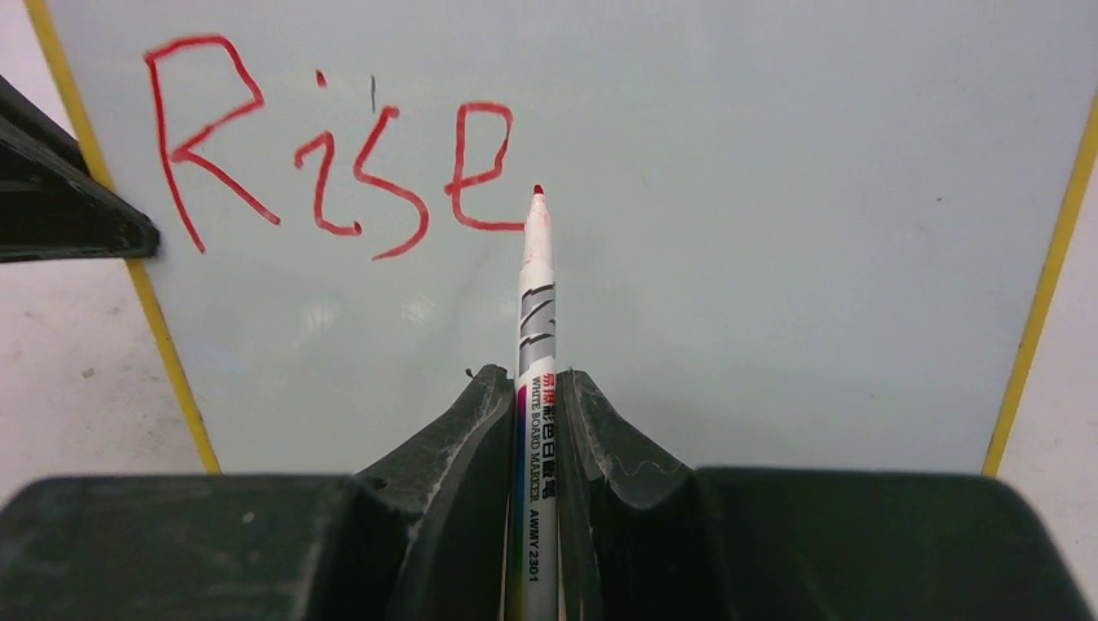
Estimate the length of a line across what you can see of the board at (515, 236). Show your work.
Physical size ≈ 33.6 cm
Edges: (163, 236), (1068, 236)
Size in the image = 1068 - 163 = 905 px
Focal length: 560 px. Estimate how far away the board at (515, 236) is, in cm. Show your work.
Depth = focal length * physical size / size in the image = 560 * 33.6 / 905 = 20.8 cm
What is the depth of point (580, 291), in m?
0.213
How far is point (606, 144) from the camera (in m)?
0.193
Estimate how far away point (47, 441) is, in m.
0.343
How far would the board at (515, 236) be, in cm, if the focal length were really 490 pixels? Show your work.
Depth = focal length * physical size / size in the image = 490 * 33.6 / 905 = 18.2 cm
